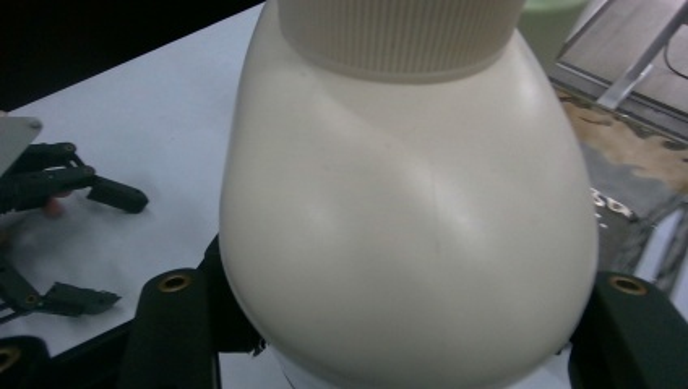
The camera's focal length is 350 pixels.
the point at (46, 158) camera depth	25.0 cm
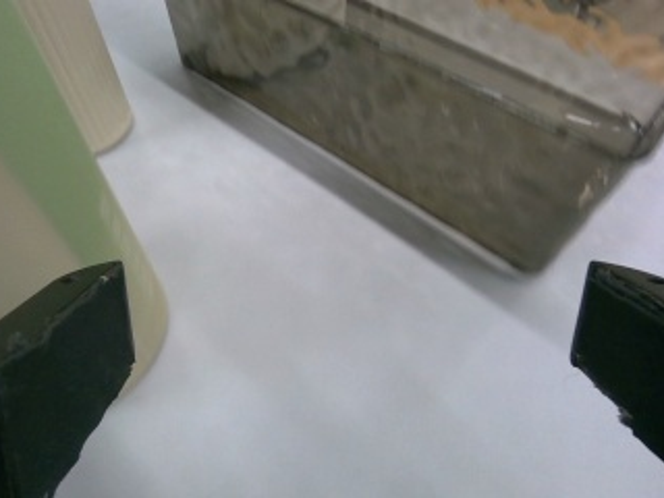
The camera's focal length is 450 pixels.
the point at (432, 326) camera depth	19.9 cm
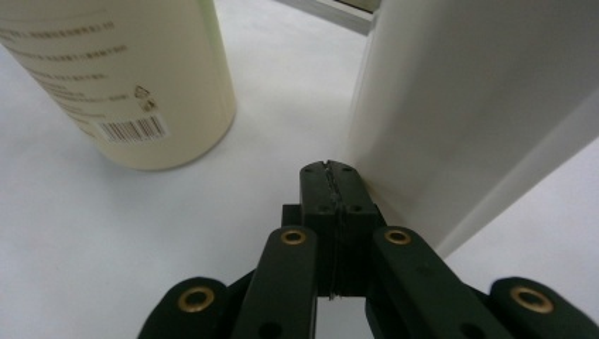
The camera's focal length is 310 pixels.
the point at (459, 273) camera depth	12.7 cm
